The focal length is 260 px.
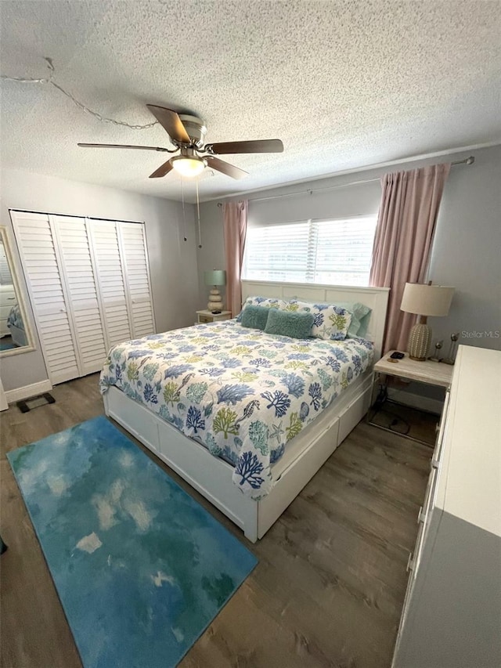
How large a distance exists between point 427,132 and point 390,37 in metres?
1.15

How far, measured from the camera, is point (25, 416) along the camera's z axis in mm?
2703

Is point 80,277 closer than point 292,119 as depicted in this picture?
No

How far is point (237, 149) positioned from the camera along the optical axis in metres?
1.65

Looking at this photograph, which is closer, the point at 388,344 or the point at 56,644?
the point at 56,644

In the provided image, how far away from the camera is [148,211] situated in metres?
3.87

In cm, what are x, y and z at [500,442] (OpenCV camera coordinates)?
(91, 39, 94)

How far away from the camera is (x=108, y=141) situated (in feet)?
6.88

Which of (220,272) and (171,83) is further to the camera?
(220,272)

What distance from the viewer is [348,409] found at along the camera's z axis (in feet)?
7.47

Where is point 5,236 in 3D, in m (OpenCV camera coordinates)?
(-2.58, -1.02, 2.74)

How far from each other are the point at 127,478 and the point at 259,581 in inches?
45.4

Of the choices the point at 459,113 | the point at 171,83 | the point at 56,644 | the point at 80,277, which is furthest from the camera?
the point at 80,277

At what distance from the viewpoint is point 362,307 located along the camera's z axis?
2.78 m

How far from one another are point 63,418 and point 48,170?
2613mm

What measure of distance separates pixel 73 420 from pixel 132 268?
2.18 meters

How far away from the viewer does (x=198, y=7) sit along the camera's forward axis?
968 millimetres

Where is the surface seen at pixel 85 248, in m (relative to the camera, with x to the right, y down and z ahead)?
(-2.11, -1.09, 3.33)

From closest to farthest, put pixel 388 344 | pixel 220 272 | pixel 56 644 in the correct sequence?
1. pixel 56 644
2. pixel 388 344
3. pixel 220 272

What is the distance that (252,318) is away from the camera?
122 inches

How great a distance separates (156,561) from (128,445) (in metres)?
1.03

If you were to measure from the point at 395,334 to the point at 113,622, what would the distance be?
2.94 meters

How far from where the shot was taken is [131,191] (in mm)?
3643
